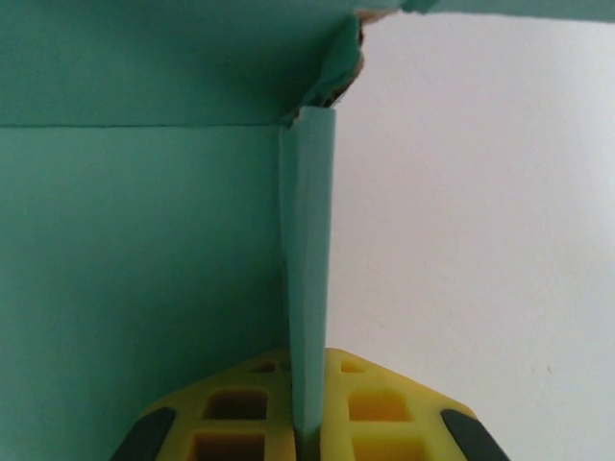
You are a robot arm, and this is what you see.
Query: If you measured from the camera, would point (152, 164) or point (414, 197) be closer?
Result: point (152, 164)
Query: Which is further into the scene, point (320, 384) or point (455, 63)?
Result: The farther one is point (455, 63).
Query: For the log: distance between point (414, 197) and point (455, 63)?
Result: Looks like 0.039 metres.
Query: I'd like the distance from the camera to point (346, 295).
Result: It's roughly 0.103 metres from the lens.
Query: Depth estimate for point (425, 223), please.
Result: The depth is 0.113 metres.
Query: Guess how far point (447, 199) is from the lens.
Result: Estimated at 0.116 metres.
Query: How far is point (152, 164) located from point (447, 199)?
Result: The distance is about 0.084 metres.
